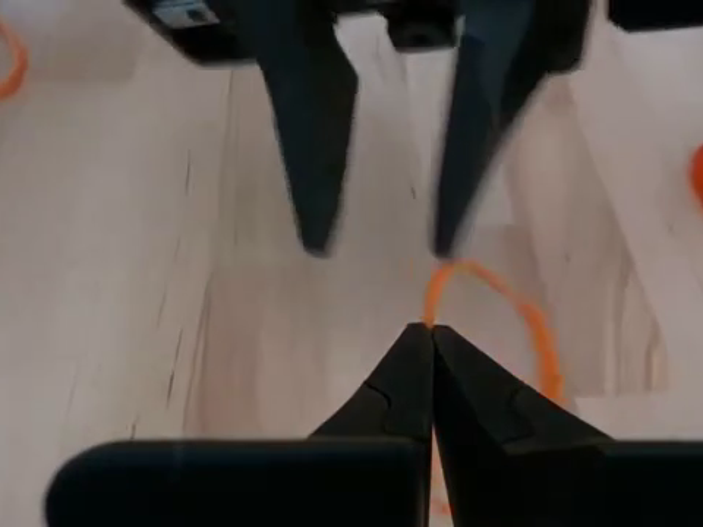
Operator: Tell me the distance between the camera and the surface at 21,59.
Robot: 242mm
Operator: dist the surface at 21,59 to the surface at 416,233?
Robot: 210mm
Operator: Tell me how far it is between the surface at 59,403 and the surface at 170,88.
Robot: 153mm
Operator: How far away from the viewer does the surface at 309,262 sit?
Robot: 198mm
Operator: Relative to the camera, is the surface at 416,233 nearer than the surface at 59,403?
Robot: Nope
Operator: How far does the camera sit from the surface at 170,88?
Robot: 241mm
